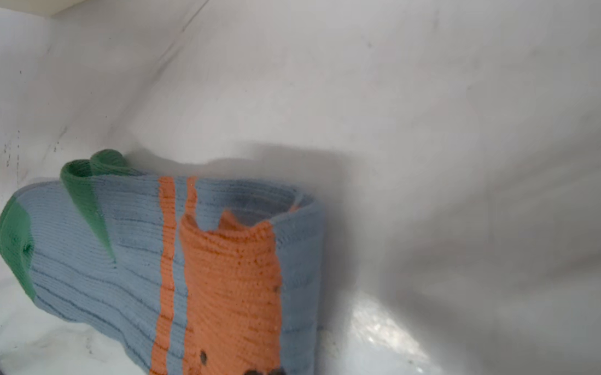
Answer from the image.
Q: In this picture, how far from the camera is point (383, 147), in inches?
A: 4.4
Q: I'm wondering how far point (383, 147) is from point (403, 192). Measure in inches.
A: 0.5
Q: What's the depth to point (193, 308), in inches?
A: 5.2
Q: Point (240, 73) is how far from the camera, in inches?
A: 5.4
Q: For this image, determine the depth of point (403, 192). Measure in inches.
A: 4.4
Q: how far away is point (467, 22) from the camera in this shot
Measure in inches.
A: 3.9
